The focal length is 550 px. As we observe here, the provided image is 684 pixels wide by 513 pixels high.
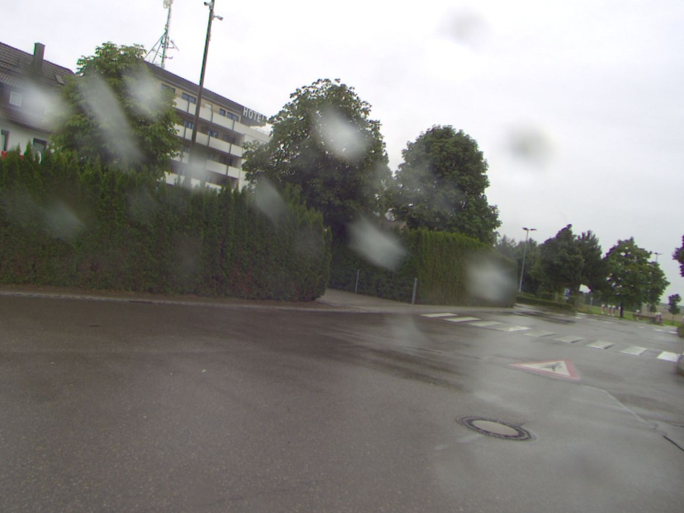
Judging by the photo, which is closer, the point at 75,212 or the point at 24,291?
the point at 24,291

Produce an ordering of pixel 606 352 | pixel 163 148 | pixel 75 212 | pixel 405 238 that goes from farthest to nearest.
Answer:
pixel 405 238 > pixel 163 148 > pixel 606 352 > pixel 75 212

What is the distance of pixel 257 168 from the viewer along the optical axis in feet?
83.9

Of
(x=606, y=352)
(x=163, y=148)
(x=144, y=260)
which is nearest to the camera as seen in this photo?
(x=144, y=260)

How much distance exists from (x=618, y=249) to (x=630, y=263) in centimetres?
356

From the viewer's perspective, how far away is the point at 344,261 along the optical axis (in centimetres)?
2361

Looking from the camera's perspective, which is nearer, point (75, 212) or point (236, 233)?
point (75, 212)

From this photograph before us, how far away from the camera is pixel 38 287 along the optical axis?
1173 centimetres

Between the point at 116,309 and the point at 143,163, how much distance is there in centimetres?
484

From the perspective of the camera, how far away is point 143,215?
1316 cm

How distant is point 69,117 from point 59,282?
16.0 ft

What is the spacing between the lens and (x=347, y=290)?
2333 cm

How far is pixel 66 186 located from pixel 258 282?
571cm

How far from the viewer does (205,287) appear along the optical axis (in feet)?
47.6

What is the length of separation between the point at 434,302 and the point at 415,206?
48.4 ft

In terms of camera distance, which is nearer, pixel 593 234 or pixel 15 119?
pixel 15 119

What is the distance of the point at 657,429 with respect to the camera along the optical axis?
7090 mm

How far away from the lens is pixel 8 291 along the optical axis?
1044 centimetres

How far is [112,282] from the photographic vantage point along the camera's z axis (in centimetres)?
1280

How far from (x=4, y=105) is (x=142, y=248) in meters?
26.7

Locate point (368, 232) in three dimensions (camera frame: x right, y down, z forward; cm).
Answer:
(106, -98, 2343)

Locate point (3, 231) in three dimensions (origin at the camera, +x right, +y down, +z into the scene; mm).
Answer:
(-7258, -522, 11210)

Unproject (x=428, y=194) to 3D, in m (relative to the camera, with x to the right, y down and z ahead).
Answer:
(5.73, -3.98, 38.13)
